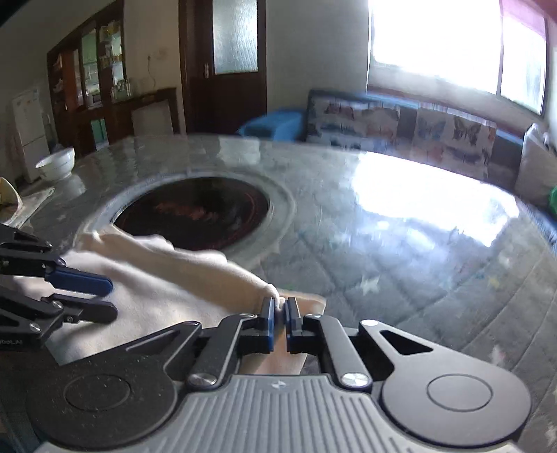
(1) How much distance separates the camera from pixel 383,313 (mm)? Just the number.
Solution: 201
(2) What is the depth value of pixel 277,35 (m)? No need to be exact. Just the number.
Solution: 1.52
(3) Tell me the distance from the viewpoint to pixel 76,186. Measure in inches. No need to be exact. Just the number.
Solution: 17
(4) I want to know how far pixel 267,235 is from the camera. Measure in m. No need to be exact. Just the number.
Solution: 0.30
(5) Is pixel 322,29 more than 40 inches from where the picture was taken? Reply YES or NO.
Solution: YES
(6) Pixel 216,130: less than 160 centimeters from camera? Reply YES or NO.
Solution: NO
